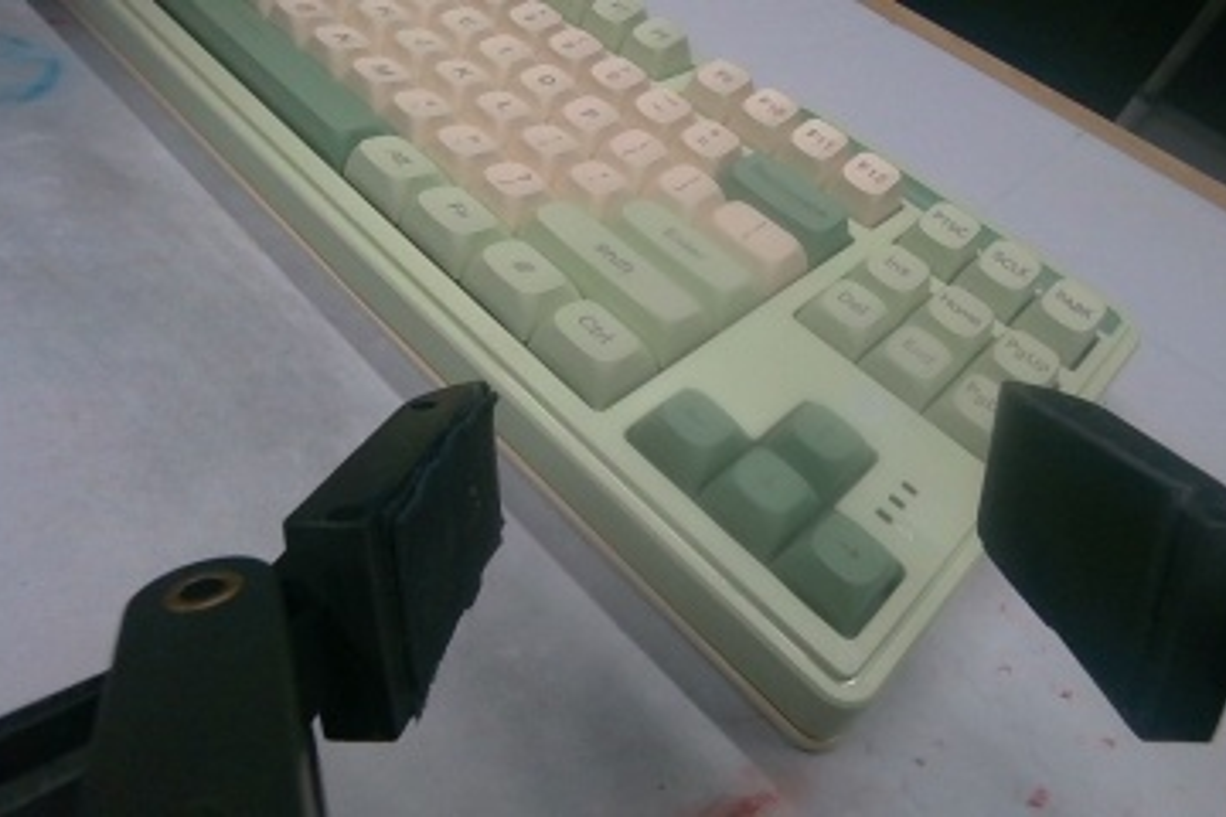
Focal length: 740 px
> Tell me if the green arrow key @ (764, 495) would slide into a 0.034 meters opening without touching the sides.
Yes
